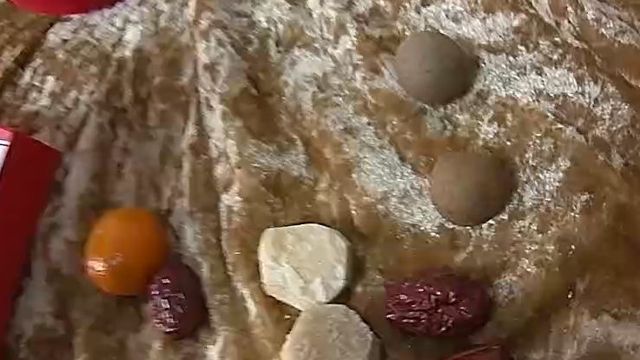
Swinging the camera left or right: which one points it more away from the red date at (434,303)? Answer in JSON.
Answer: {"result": "left"}
Which way must the camera pan, right or left, for the red date to arrive at the middle of the frame? Answer in JSON.
Answer: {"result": "right"}
